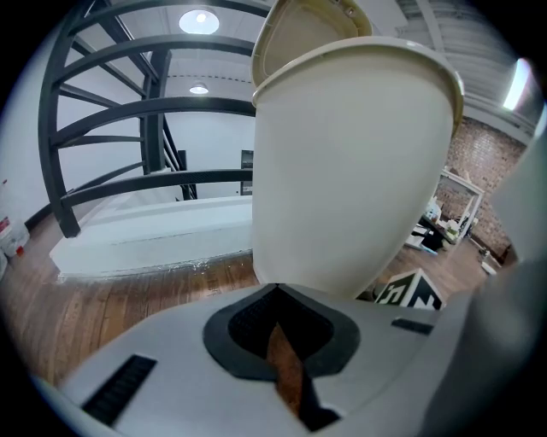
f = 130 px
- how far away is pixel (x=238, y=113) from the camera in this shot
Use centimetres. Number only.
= 26.0
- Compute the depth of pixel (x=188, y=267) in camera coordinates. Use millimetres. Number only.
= 298
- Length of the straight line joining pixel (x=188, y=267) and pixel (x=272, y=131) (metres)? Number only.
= 0.367
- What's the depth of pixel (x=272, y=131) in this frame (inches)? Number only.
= 6.3
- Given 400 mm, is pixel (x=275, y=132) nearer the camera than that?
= yes
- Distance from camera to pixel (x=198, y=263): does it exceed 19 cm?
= yes
